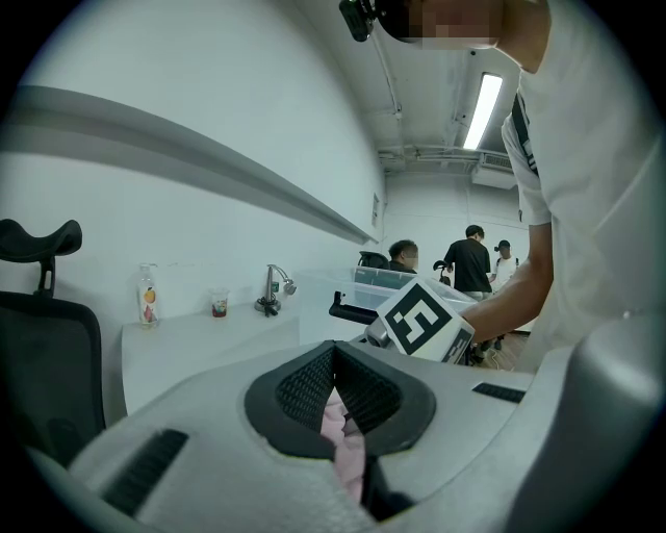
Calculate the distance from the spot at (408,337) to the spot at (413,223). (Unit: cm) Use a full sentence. The estimated distance from the spot at (413,223) to the spot at (408,337) is 311.3 centimetres.
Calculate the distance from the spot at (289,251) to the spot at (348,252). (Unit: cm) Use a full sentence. The estimated distance from the spot at (348,252) to the spot at (289,251) is 108.0 centimetres.
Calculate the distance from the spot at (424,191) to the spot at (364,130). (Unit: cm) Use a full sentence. The estimated distance from the spot at (364,130) to the spot at (424,191) is 164.0 centimetres.
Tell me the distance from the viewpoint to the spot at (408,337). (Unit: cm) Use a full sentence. Relative to the camera, the spot at (408,337) sits at a depth of 13.1 centimetres.
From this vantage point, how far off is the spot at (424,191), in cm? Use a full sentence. The distance from the camera to the spot at (424,191) is 259.9 centimetres.
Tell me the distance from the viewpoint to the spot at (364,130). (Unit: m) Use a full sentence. Along the camera's viewing axis, the spot at (364,130) is 1.706 metres out.
